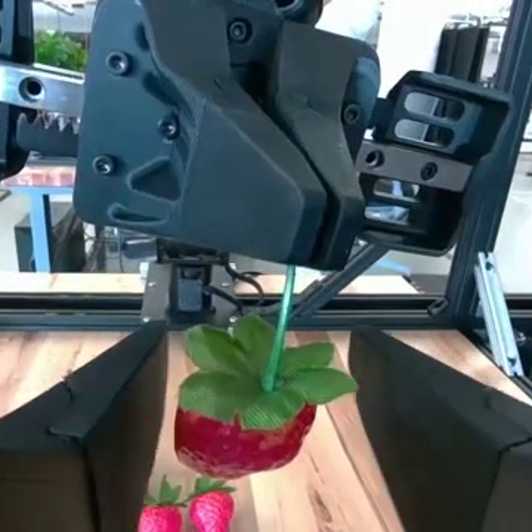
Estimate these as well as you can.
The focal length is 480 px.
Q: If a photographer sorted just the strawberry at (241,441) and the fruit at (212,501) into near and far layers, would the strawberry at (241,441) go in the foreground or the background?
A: The foreground
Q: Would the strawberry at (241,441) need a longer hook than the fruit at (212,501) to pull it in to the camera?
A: No
